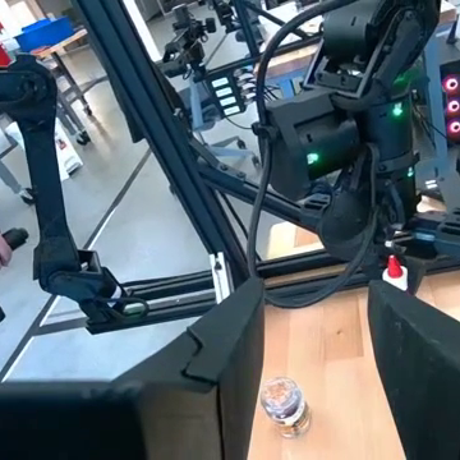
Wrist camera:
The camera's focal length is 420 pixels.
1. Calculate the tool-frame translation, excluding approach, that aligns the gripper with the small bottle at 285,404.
left by 0.8 cm; down by 25.2 cm
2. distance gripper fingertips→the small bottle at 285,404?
33.8 cm
